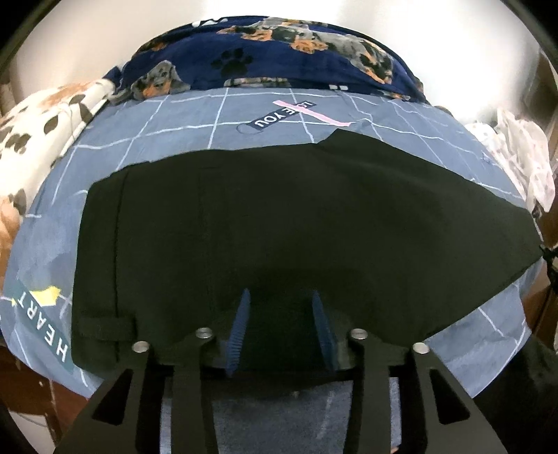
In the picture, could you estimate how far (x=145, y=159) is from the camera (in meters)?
0.211

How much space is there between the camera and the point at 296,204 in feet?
0.524

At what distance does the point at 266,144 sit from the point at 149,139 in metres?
0.166

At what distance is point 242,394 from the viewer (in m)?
0.092

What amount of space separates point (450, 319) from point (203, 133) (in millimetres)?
338

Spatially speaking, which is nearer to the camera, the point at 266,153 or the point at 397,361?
the point at 397,361

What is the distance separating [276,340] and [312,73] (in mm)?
463

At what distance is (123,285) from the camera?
10.5cm

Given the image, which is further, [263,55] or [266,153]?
[263,55]

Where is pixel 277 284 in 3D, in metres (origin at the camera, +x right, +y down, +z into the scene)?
(-0.001, 0.029, 0.128)

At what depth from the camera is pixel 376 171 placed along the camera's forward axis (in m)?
0.197

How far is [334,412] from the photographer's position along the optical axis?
0.087 meters

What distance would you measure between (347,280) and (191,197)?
4.82 inches

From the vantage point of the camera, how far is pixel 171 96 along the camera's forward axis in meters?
0.317

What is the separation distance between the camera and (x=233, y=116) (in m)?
0.272

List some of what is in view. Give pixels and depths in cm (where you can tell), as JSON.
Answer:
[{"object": "white paw-print blanket", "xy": [38, 133]}, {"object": "navy dog-print blanket", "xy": [279, 52], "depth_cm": 30.8}, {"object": "blue checked bedsheet", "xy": [181, 119], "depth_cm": 26.5}]

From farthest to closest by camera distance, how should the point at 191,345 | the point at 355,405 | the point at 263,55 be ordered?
the point at 263,55 > the point at 191,345 > the point at 355,405

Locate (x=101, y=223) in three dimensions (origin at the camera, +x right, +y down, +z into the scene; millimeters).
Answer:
(-131, -10, 117)
